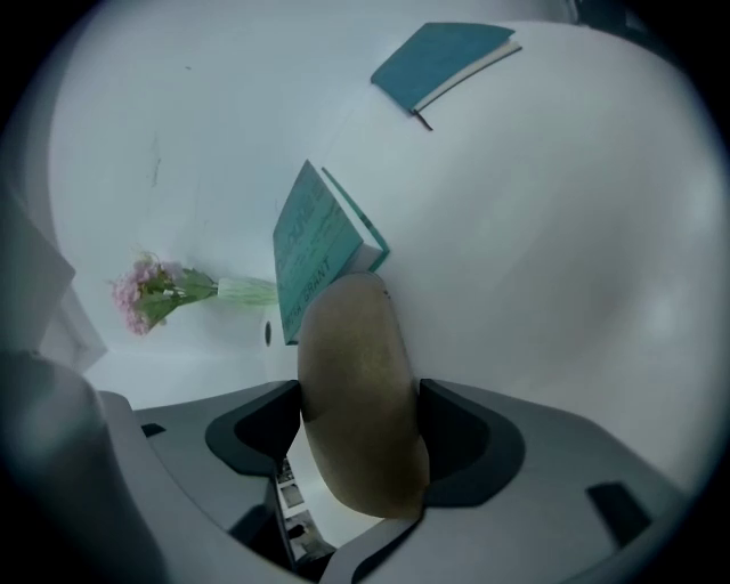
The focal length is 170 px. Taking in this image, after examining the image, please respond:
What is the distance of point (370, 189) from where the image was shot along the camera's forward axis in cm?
16.9

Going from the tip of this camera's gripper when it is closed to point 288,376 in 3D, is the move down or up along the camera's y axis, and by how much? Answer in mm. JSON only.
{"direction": "down", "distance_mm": 107}

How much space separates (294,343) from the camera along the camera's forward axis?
206 mm

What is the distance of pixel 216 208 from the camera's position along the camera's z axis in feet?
0.76

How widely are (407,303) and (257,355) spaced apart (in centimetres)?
68.6

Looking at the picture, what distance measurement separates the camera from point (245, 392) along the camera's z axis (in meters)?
0.06

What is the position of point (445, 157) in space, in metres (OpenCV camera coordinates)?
(0.065, -0.109, 0.109)

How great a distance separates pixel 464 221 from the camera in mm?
99

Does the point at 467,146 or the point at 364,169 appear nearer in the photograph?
the point at 467,146

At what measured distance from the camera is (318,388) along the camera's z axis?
0.08 meters

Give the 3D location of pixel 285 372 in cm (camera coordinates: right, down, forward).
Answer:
(-15.7, 15.5, 31.2)

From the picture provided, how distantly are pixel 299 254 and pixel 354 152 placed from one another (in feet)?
0.54

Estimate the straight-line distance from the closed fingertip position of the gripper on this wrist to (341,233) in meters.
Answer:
0.11

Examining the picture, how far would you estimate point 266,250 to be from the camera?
34.2 centimetres

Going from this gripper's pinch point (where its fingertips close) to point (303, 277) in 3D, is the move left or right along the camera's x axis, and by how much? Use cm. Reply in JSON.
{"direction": "left", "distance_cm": 6.0}

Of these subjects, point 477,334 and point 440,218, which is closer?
point 477,334

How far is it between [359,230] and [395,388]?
0.364 ft

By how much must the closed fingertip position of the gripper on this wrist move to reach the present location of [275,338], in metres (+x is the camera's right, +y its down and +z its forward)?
(-0.202, 0.049, 0.268)

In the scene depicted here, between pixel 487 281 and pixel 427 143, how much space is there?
0.13 metres

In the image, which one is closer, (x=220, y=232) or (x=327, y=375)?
(x=327, y=375)

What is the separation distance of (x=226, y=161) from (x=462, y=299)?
367 mm

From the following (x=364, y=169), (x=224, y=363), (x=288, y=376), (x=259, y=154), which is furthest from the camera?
(x=224, y=363)

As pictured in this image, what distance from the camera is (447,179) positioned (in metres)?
0.11

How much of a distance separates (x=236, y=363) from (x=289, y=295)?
1.763ft

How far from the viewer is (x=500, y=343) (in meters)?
0.08

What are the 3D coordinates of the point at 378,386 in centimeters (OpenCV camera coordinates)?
(0.6, 4.1, 7.3)

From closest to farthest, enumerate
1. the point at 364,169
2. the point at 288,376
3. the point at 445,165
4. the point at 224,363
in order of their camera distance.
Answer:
the point at 445,165, the point at 364,169, the point at 288,376, the point at 224,363
